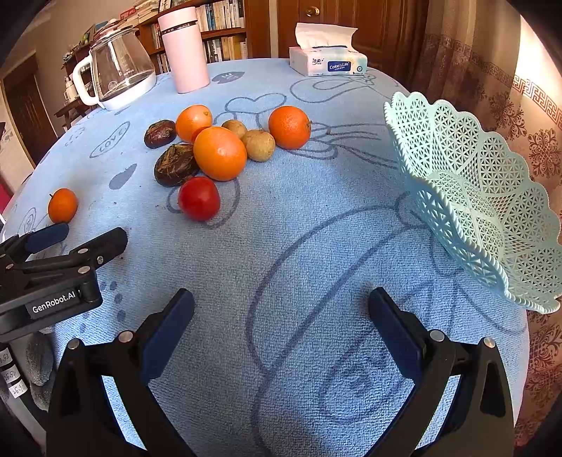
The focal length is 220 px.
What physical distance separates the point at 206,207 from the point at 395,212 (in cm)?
12.8

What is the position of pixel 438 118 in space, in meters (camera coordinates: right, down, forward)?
(0.166, -0.116, 0.156)

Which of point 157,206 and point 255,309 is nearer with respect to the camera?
point 255,309

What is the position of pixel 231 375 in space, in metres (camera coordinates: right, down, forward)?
(-0.023, 0.070, 0.086)

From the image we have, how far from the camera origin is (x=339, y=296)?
10.8 cm

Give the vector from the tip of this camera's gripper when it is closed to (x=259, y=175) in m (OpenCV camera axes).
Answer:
(-0.016, -0.078, 0.031)

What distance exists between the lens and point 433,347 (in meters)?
0.054

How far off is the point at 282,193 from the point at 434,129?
6.87 inches

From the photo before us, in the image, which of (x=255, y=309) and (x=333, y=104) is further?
(x=333, y=104)

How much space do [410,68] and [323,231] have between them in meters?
1.261

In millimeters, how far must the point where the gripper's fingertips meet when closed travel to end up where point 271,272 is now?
18

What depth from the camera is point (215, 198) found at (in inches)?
5.05

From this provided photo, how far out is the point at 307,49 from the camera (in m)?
0.277

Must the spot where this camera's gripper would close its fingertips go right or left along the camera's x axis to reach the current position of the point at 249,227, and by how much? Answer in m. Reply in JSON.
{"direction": "left", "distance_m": 0.019}

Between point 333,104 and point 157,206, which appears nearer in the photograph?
point 157,206

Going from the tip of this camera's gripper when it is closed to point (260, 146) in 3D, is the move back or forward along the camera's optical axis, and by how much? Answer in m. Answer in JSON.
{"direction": "forward", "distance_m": 0.028}

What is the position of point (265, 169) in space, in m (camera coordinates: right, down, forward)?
(-0.011, -0.047, 0.165)

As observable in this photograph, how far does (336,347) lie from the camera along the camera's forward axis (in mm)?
92

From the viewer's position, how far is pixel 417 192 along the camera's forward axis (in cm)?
9.3

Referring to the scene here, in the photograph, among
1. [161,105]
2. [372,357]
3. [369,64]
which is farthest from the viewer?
[369,64]

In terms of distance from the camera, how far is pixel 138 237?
13.4 cm

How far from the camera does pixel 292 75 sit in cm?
30.1

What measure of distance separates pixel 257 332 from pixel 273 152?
0.132 m

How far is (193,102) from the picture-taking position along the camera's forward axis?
258 millimetres

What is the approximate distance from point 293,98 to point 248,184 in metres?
0.162

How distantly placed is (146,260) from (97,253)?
0.036m

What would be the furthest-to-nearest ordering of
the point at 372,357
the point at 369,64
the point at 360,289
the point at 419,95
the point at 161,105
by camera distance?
the point at 369,64, the point at 161,105, the point at 419,95, the point at 360,289, the point at 372,357
